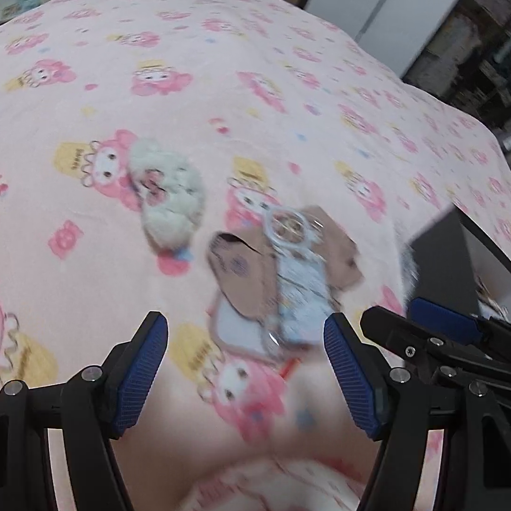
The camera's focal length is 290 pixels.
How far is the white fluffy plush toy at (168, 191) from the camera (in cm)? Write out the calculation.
Physical size ≈ 5.3 cm
Edge pixels: (141, 199), (202, 183)
Size in pixels = √((202 - 141)² + (199 - 183)²) = 63 px
Depth = focal length × physical size / size in pixels = 290 × 5.3 / 63 = 24.4 cm
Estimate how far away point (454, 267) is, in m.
0.278
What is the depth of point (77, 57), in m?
0.298
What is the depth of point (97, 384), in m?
0.071
